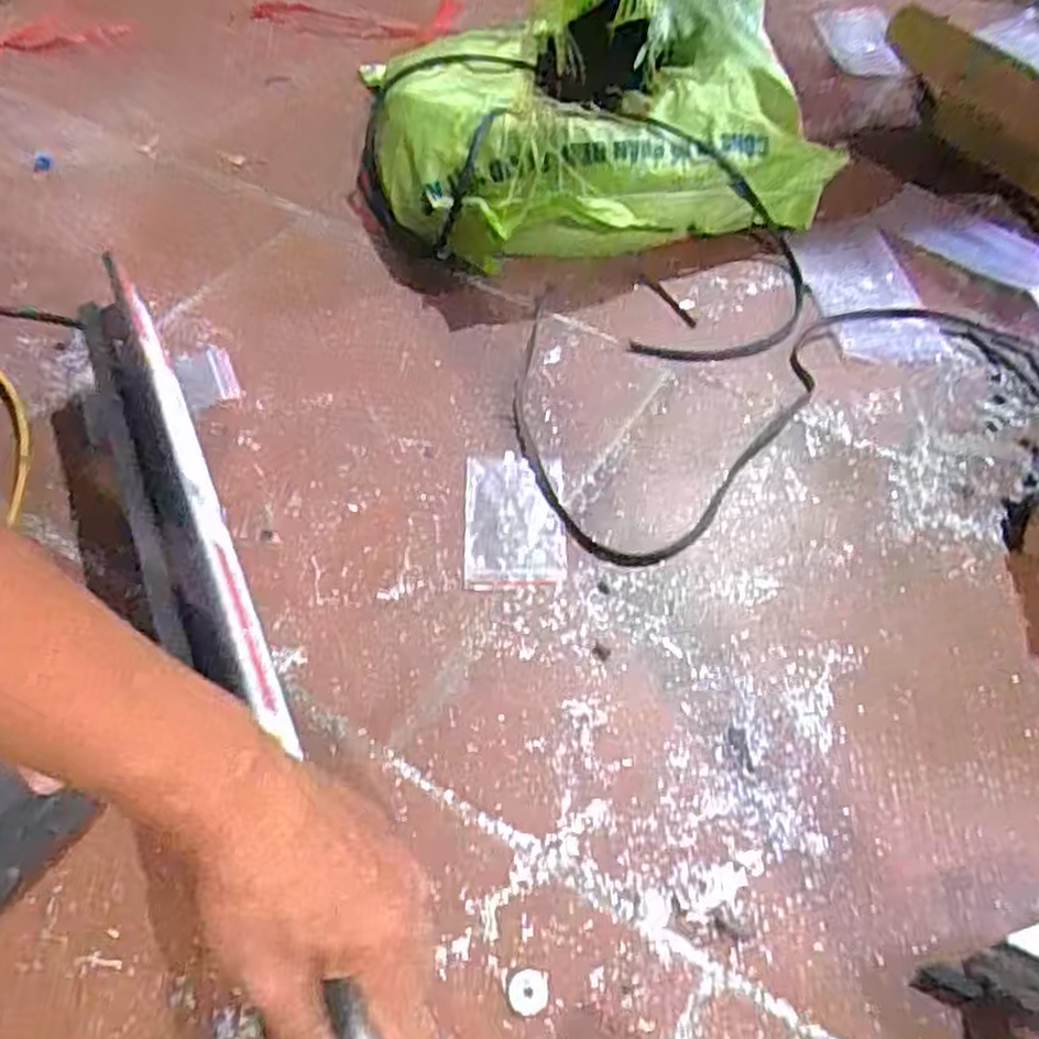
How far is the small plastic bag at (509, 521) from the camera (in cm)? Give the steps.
Edge pixels: (511, 451), (511, 588)
Real size ~ 9.8 cm
Size in the image = 588 - 451 = 137 px
Focal length ~ 860 px
Distance from the camera = focal length * real size / size in the image = 860 * 9.8 / 137 = 61.5 cm
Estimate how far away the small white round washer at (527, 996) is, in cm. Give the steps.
Edge pixels: (527, 968), (527, 1017)
Real size ~ 2.4 cm
Size in the image = 1017 - 968 = 49 px
Distance from the camera = focal length * real size / size in the image = 860 * 2.4 / 49 = 42.1 cm
